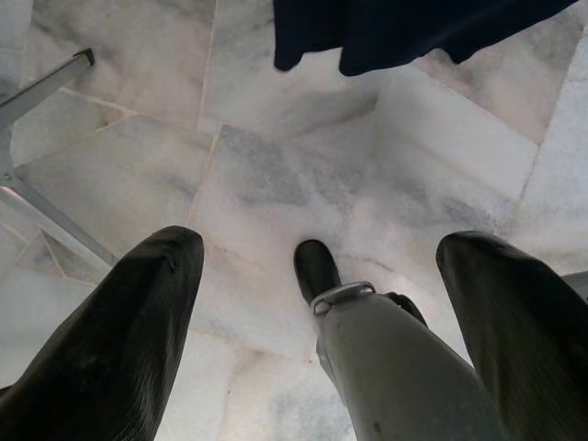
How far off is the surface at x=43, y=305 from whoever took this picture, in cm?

62.9 centimeters

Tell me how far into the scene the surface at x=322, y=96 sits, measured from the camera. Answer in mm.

650 millimeters

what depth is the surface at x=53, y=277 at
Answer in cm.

63.0 centimeters

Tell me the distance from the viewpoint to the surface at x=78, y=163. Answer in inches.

24.9 inches

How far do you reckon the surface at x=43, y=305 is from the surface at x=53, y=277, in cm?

5.0 centimeters

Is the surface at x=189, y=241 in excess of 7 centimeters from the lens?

yep

